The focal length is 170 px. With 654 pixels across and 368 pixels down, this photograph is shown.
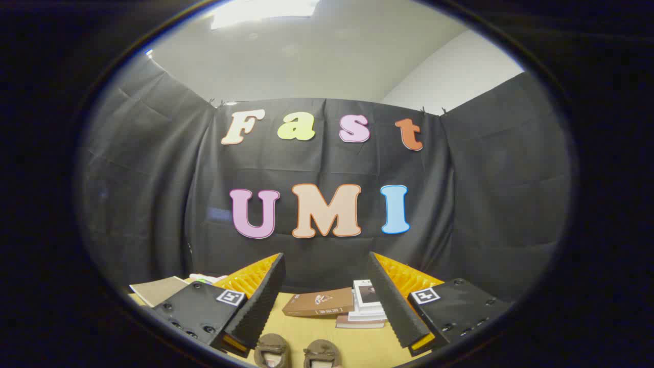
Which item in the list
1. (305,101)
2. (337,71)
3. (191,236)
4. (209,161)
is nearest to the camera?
(191,236)

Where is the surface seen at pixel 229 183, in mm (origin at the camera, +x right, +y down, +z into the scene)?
(-600, -49, 857)

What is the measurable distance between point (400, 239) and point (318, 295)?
1.822 feet

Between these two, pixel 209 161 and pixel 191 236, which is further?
pixel 209 161

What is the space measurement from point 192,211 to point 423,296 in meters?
1.108

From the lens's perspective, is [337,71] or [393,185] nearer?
[393,185]

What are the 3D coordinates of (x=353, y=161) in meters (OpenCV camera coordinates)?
(0.126, -0.191, 0.938)

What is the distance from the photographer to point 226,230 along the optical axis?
2.588 ft

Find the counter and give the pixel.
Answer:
(357,348)

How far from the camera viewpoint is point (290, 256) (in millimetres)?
801

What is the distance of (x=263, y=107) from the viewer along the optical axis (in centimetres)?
99.6

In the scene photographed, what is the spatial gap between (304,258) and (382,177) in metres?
0.666

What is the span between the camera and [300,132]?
959 mm

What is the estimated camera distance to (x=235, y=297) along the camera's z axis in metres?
0.062

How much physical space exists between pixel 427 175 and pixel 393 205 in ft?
1.108

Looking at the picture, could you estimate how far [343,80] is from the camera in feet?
6.142

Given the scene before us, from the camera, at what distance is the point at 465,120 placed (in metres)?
0.758

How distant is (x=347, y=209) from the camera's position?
2.873ft
